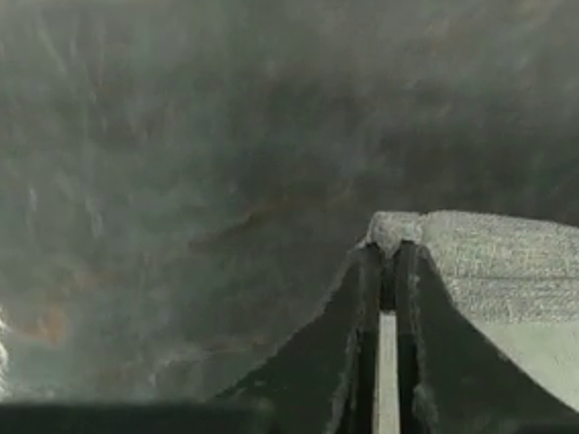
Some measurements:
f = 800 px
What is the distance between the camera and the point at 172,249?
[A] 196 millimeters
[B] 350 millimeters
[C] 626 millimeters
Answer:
[B]
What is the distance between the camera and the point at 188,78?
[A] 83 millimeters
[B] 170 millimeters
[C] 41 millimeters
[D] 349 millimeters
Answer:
[D]
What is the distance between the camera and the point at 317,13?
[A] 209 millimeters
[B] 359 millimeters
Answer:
[B]
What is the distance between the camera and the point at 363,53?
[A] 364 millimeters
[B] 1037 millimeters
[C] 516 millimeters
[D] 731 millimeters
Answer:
[A]
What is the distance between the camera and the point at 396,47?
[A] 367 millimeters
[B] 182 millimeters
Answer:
[A]
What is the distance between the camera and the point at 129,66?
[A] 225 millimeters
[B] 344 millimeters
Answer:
[B]
